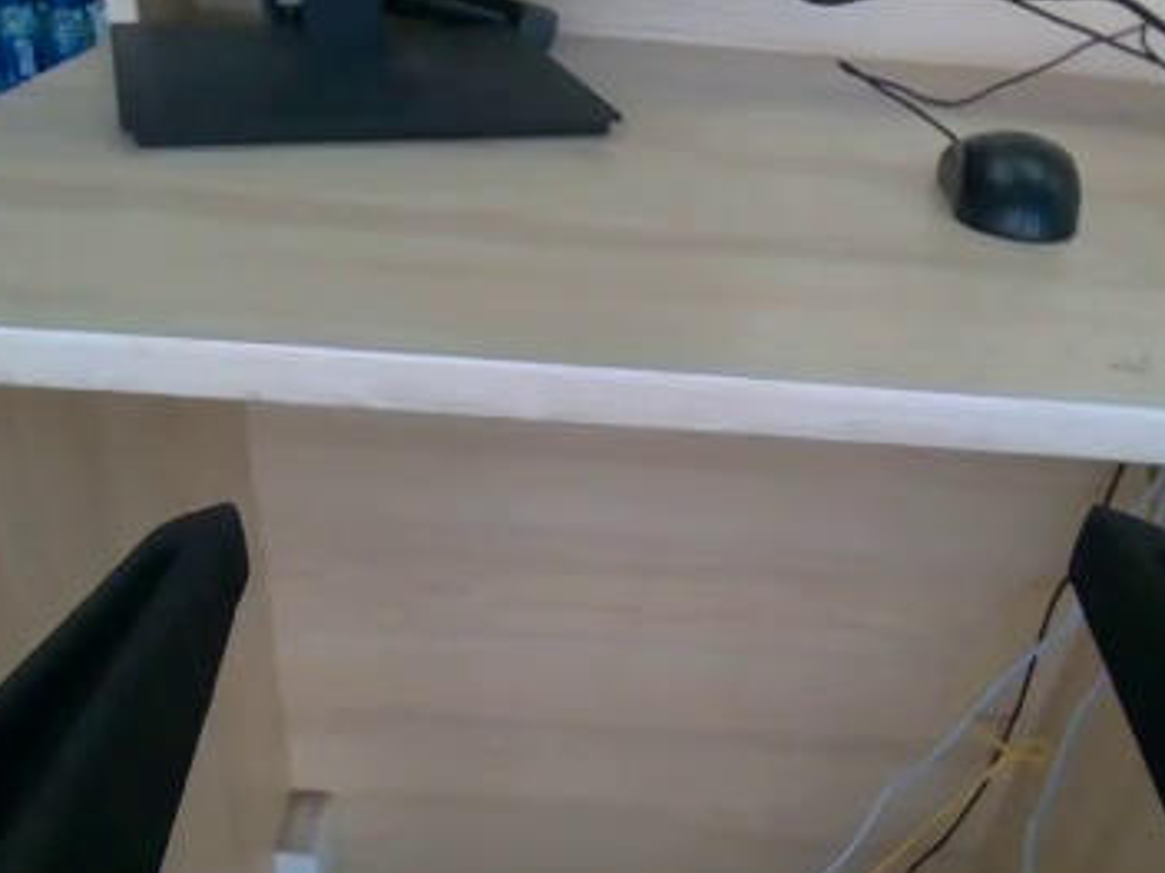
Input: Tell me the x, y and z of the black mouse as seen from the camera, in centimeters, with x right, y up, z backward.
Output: (17.1, 16.3, -43.4)
